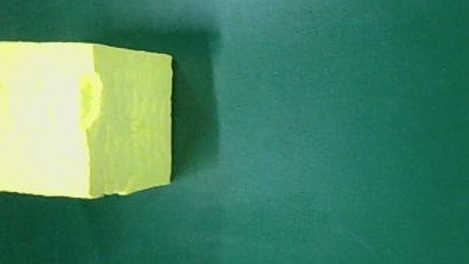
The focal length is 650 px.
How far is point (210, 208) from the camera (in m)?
0.307
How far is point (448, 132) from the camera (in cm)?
27.3
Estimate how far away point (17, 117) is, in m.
0.269
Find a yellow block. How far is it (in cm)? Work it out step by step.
Position in the image: (76, 115)
Edge pixels: (73, 43), (73, 196)
Apparent span = 196 - 43 = 153 px
Physical span ≈ 6.2 cm
Distance from the camera = focal length * physical span / apparent span = 650 * 6.2 / 153 = 26.3 cm
